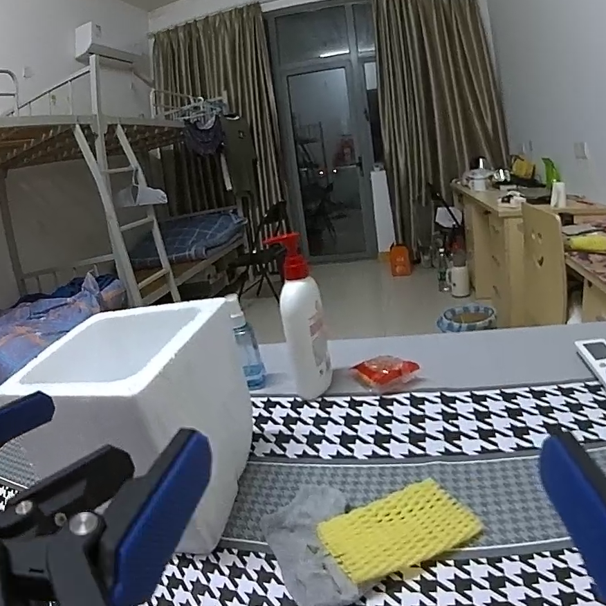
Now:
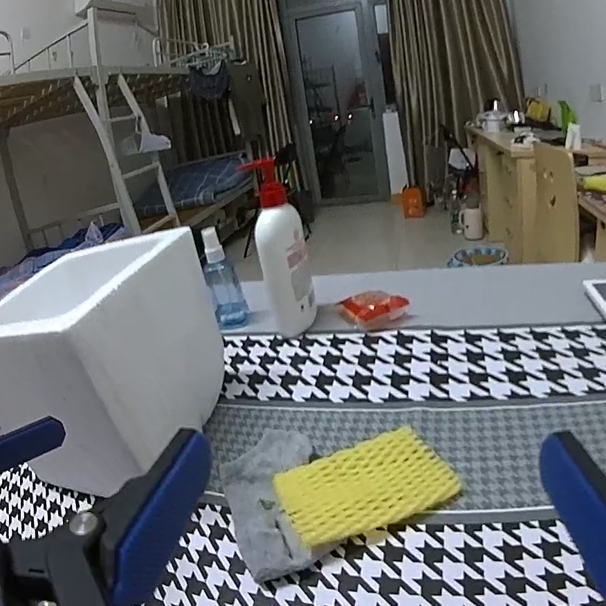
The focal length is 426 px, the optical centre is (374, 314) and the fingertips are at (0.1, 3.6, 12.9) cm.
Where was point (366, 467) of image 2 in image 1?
[399, 514]
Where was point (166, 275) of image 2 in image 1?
[210, 344]
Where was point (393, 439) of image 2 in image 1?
[419, 490]
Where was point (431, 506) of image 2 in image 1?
[457, 544]
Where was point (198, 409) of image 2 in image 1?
[232, 466]
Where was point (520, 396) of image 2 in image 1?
[525, 448]
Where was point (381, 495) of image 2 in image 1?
[414, 537]
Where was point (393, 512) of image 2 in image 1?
[426, 551]
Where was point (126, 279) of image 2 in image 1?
[180, 348]
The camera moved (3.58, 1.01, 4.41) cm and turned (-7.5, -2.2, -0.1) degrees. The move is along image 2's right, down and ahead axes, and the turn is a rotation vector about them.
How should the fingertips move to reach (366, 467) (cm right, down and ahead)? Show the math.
Same point in image 1: (399, 514)
Lens distortion: significant, but it mostly cancels in the depth
Without the rotation = (399, 514) rotated by (7.5, 2.2, 0.1) degrees = (414, 450)
Disparity in x = 414 - 366 = 48 px
Pixels from centre = 414 - 374 = 40 px
Depth = (focal length * move right - pixels from centre * move ahead) / disparity = (426 * 3.58 - 40 * 4.41) / 48 = (1525.08 - 176.4) / 48 = 1348.68 / 48 = 28.1 cm
Right of the camera ~ -0.5 cm
Down from the camera ~ 10.6 cm
From the fingertips = (right, down, depth) - fingertips = (-0.5, 10.6, 28.1) - (0.1, 3.6, 12.9) = (-0.6, 7.0, 15.2) cm
Between the fingers? no
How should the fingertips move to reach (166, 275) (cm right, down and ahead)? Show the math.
Same point in image 1: (210, 344)
Lens distortion: too large to triangulate
Estimated depth ~ 30.1 cm
Right of the camera ~ -16.2 cm
Down from the camera ~ -3.0 cm
From the fingertips = (right, down, depth) - fingertips = (-16.2, -3.0, 30.1) - (0.1, 3.6, 12.9) = (-16.3, -6.6, 17.2) cm
Between the fingers? no
